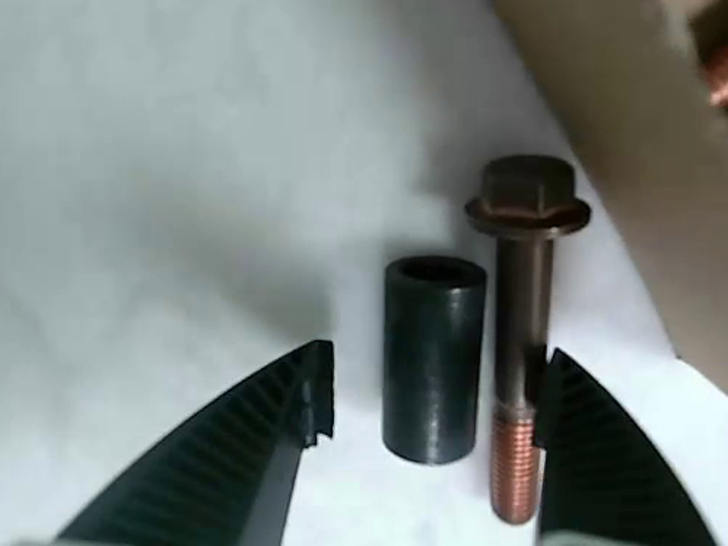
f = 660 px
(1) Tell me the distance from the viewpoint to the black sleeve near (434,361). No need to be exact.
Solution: 5 in
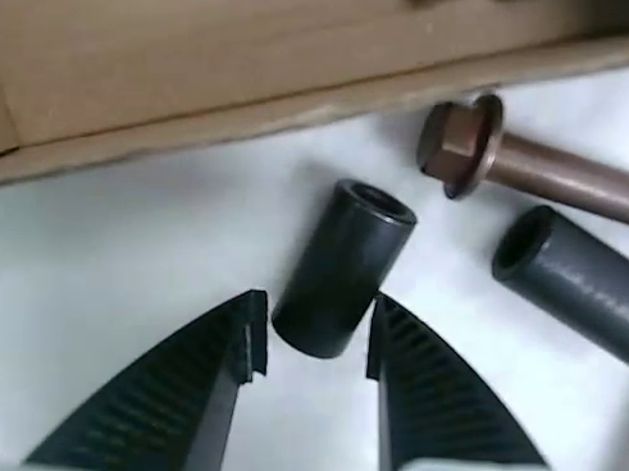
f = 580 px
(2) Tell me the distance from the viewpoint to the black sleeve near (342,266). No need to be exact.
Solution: 5 in
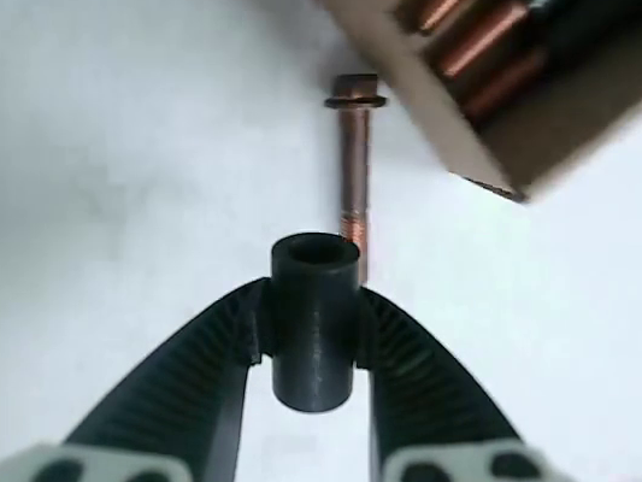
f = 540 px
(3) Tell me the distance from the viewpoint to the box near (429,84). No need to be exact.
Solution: 6 in
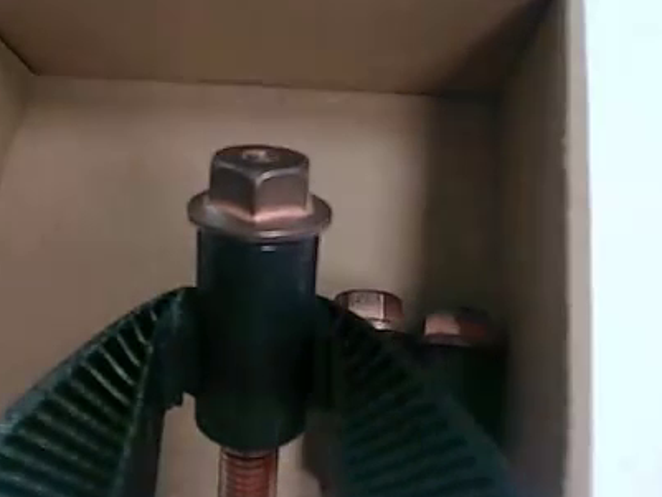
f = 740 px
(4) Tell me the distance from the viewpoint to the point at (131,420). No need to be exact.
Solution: 4 in
